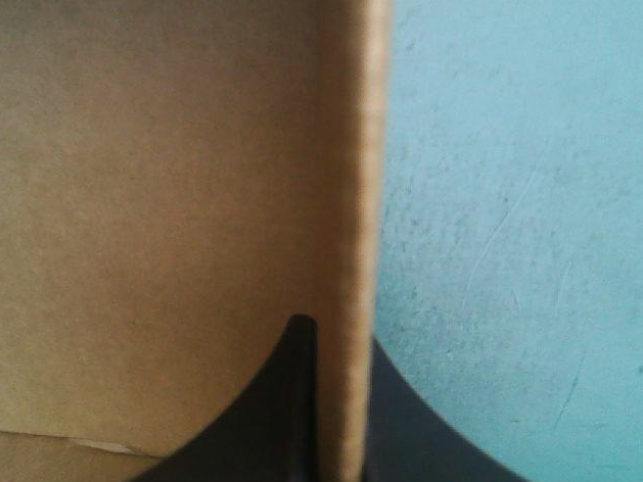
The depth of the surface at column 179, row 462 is 65 millimeters.
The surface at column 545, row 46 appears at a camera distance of 283 millimeters.
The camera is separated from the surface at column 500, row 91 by 282 millimeters.
